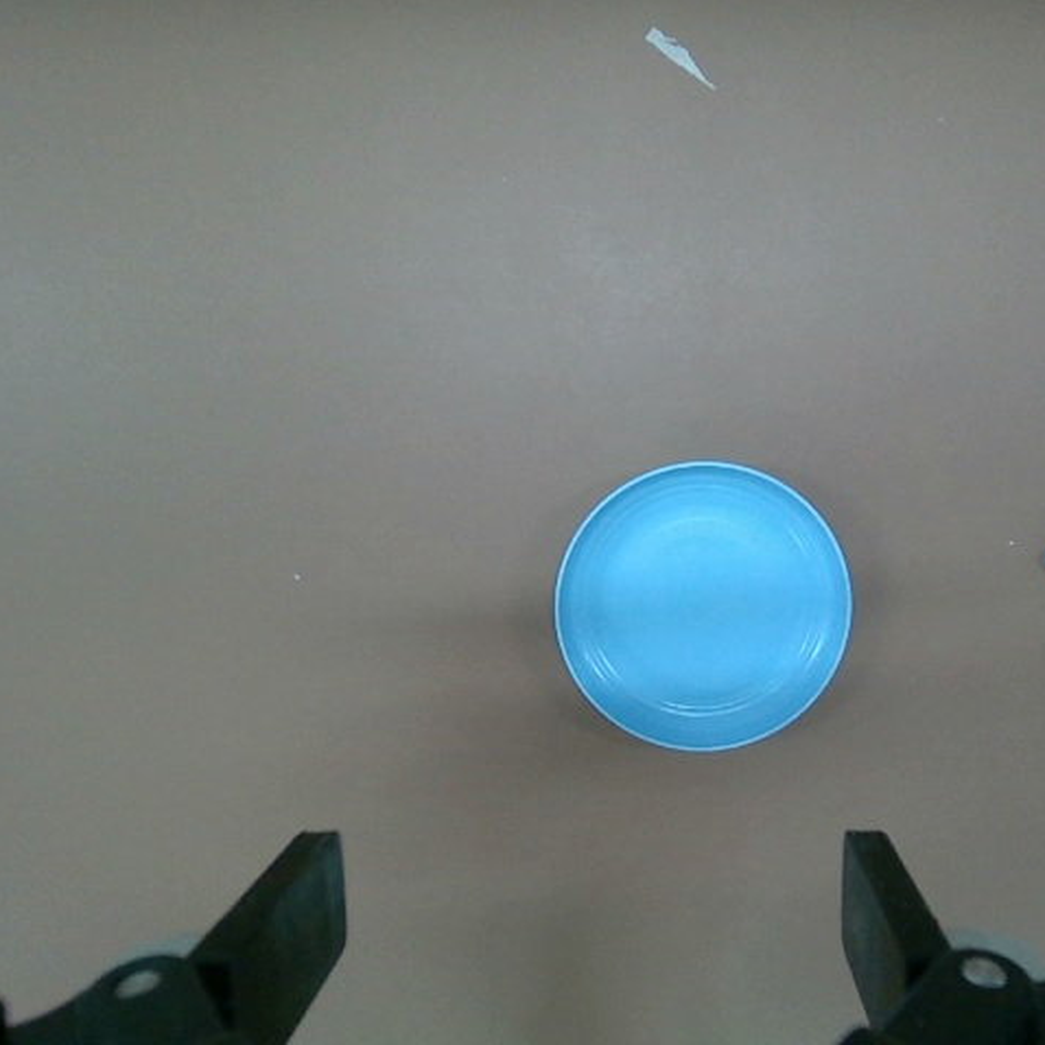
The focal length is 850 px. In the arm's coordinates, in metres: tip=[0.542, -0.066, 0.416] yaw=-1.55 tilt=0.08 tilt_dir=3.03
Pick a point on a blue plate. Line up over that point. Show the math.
Blue plate: at (702, 591)
Where the gripper would land: (641, 519)
Error right in the picture ≈ 0.041 m
Error up in the picture ≈ -0.050 m
Picture right, in the arm's axes = (cos(yaw), sin(yaw)) = (cos(-1.55), sin(-1.55)) = (0.021, -1.000)
Picture up, in the arm's axes = (-sin(yaw), cos(yaw)) = (1.000, 0.021)
Move = error right · picture right + error up · picture up = 0.041 · (0.021, -1.000) + (-0.050) · (1.000, 0.021) = (-0.049, -0.042) m
New position = tip + move = (0.542, -0.066) + (-0.049, -0.042) = (0.493, -0.108) m
Length of the move = √((-0.049)² + (-0.042)²) = 0.065 m
Already lined up (within 0.02 m)? 0.065 ≥ 0.02, so no
